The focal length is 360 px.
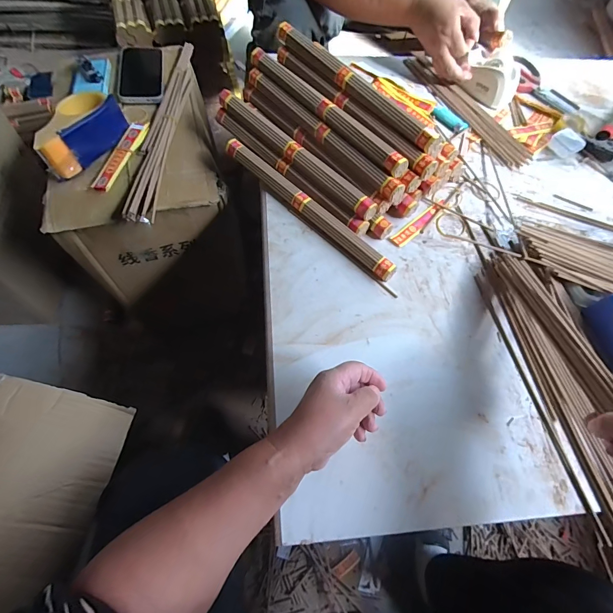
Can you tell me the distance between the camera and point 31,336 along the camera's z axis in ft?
2.871

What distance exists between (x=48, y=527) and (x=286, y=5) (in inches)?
35.22

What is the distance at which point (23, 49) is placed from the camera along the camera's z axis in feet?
4.074

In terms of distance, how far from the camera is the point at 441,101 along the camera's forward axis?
2.118 ft

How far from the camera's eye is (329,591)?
2.187ft

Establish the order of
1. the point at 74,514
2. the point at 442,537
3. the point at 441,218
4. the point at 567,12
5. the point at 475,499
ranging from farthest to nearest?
the point at 567,12
the point at 442,537
the point at 441,218
the point at 74,514
the point at 475,499

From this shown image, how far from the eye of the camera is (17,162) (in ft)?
2.450

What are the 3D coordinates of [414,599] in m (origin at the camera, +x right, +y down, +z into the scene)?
(0.204, 0.554, 0.672)

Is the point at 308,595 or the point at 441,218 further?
the point at 308,595

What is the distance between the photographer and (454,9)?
586mm

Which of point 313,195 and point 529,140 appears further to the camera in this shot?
point 529,140

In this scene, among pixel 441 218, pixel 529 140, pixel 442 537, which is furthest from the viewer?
pixel 442 537

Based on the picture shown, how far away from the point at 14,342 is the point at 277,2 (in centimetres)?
94.2

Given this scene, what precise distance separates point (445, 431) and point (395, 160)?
33.1cm

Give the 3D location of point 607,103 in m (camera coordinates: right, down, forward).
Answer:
(0.567, -0.382, 0.671)

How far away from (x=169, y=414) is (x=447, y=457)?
632 mm

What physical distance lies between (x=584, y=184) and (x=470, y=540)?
694 mm

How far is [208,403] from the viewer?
0.837 metres

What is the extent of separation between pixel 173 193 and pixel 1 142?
1.393 ft

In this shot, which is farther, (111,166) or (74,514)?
(111,166)

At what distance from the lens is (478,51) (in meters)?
0.642

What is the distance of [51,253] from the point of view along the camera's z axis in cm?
93.3

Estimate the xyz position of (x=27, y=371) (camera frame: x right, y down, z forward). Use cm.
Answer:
(-63.9, 14.8, 81.5)
